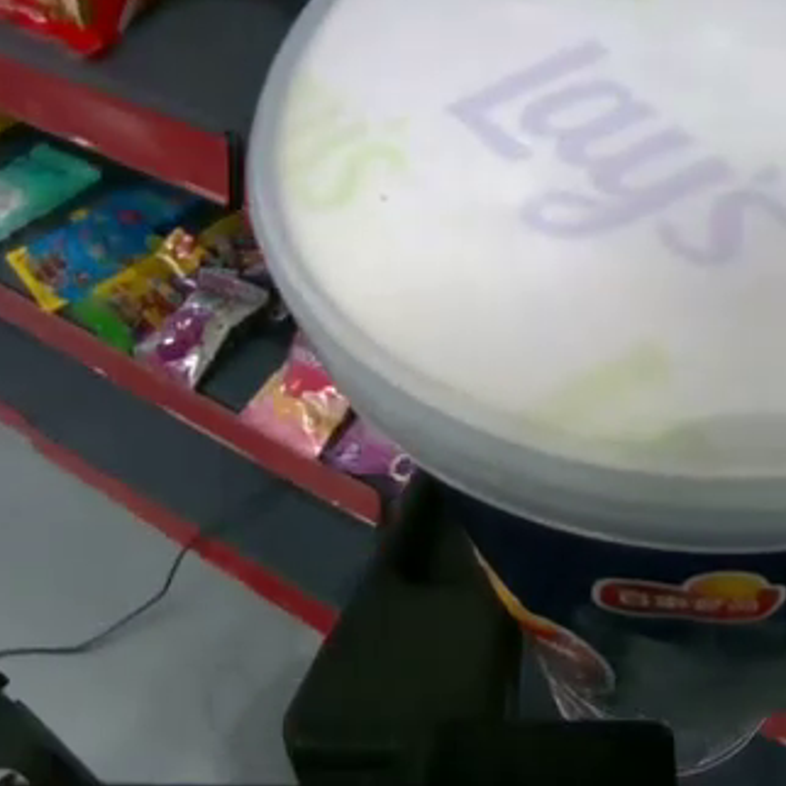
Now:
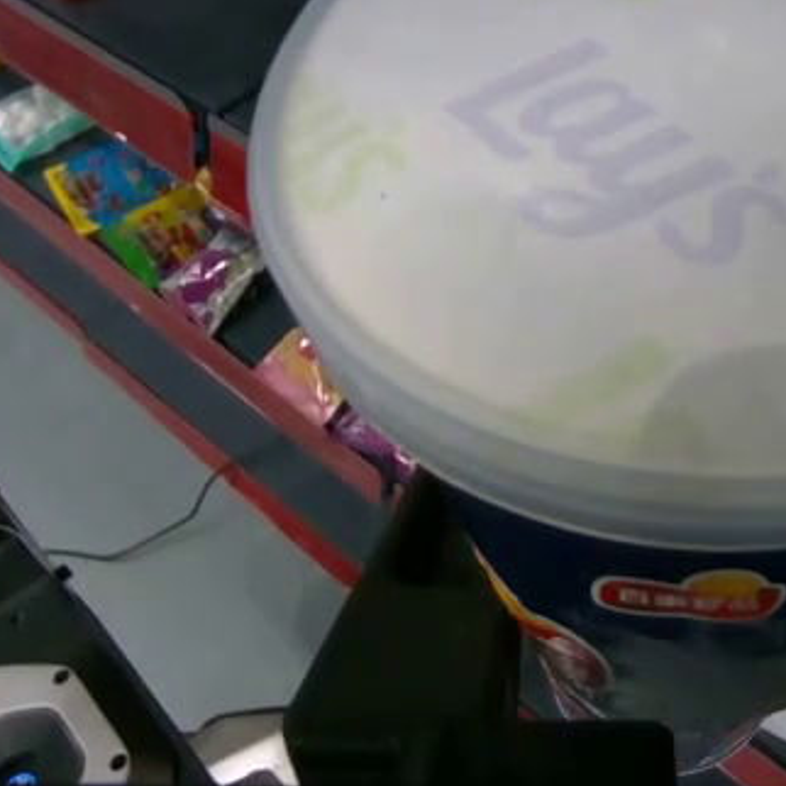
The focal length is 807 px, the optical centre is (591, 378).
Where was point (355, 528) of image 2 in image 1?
[344, 575]
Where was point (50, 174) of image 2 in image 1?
[12, 257]
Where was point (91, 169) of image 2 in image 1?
[54, 249]
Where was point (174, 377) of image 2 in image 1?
[132, 457]
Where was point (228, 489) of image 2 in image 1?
[199, 562]
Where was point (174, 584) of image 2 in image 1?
[150, 665]
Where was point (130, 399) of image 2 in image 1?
[85, 487]
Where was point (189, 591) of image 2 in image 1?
[166, 670]
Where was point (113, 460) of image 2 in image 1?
[73, 549]
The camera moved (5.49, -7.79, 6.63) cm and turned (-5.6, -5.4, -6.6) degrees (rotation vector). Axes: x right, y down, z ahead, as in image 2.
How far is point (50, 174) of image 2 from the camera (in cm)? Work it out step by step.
In image 1: (12, 257)
Lens distortion: small
Corrected for the turn = (12, 257) rotated by (5.6, 5.4, 6.6) degrees = (130, 125)
Disparity in x = 130 - 50 = 80 px
Pixels from centre = 130 - 591 = -461 px
Depth = (focal length × move right - pixels from centre × move ahead) / disparity = (807 × 5.49 - (-461) × 6.63) / 80 = (4430.43 - (-3056.43)) / 80 = 7486.86 / 80 = 93.6 cm
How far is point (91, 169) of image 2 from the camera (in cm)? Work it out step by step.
In image 1: (54, 249)
Lens distortion: small
Corrected for the turn = (54, 249) rotated by (5.6, 5.4, 6.6) degrees = (168, 121)
Disparity in x = 168 - 91 = 77 px
Pixels from centre = 168 - 591 = -423 px
Depth = (focal length × move right - pixels from centre × move ahead) / disparity = (807 × 5.49 - (-423) × 6.63) / 77 = (4430.43 - (-2804.49)) / 77 = 7234.92 / 77 = 94.0 cm
